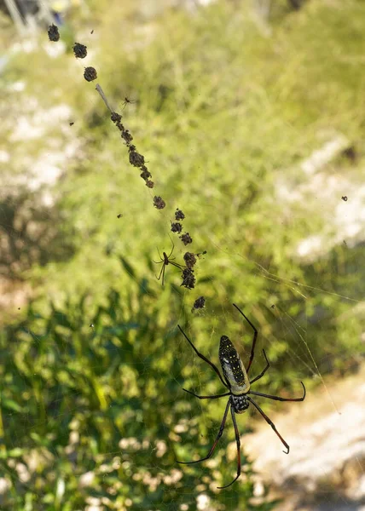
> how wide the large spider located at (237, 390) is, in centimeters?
6.7 cm
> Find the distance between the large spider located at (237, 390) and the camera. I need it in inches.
16.7 in
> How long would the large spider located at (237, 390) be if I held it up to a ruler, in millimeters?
98 mm
